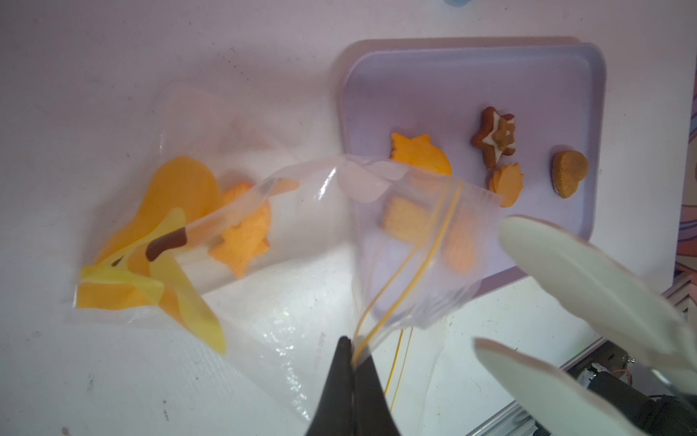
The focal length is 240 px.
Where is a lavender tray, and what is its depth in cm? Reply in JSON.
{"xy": [422, 91], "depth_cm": 21.1}
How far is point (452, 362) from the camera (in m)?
0.281
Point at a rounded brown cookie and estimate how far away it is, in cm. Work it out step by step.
Pixel: (570, 162)
Endpoints: (570, 150), (570, 196)
Size in pixels = 196 - 150 = 46 px
True size ≈ 5.0 cm
Distance from the camera = focal length × true size / size in pixels = 240 × 5.0 / 46 = 26.1 cm
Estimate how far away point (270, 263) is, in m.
0.191
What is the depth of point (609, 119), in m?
0.303
